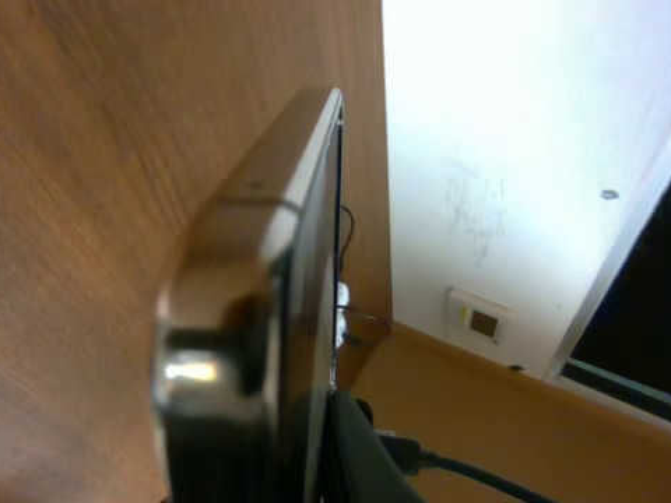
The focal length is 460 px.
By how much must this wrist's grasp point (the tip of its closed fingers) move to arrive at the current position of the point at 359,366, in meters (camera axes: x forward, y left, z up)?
(0.991, -0.063, -0.241)

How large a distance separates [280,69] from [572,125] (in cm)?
37.7

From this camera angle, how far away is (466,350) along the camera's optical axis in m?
1.12

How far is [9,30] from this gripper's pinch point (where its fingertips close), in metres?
0.29

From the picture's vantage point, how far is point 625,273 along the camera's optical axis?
759 millimetres

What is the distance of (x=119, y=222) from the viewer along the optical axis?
358 mm

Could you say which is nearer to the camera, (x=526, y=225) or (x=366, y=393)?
(x=526, y=225)

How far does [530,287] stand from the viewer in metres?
0.85

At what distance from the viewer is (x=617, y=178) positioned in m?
0.61

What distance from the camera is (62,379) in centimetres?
36.1

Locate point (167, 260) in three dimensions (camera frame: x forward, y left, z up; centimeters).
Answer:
(41.5, 15.8, -0.9)

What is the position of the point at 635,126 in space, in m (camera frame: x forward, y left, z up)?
(0.554, -0.353, 0.148)

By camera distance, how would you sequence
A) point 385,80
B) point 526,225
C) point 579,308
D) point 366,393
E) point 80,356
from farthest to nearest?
point 366,393, point 579,308, point 526,225, point 385,80, point 80,356

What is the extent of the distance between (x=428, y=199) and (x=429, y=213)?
0.03 meters

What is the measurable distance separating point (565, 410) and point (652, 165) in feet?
2.13

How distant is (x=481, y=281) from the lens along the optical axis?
35.85 inches

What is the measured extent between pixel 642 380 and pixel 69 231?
1.04 meters

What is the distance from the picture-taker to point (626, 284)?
0.77m

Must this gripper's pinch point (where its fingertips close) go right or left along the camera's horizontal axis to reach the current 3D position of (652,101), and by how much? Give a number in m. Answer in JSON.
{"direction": "right", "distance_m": 0.359}

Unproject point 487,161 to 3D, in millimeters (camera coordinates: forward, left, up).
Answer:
(697, -227, 135)

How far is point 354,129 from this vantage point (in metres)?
0.65

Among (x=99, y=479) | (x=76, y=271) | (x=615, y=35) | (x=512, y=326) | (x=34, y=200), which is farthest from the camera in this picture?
(x=512, y=326)

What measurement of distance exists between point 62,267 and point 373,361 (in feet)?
2.97

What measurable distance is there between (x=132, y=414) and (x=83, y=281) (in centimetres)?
17.6

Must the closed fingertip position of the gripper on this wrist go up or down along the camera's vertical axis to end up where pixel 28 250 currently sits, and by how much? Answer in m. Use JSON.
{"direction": "up", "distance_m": 0.034}

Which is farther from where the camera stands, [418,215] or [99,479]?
[418,215]

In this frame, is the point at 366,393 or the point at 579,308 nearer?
the point at 579,308
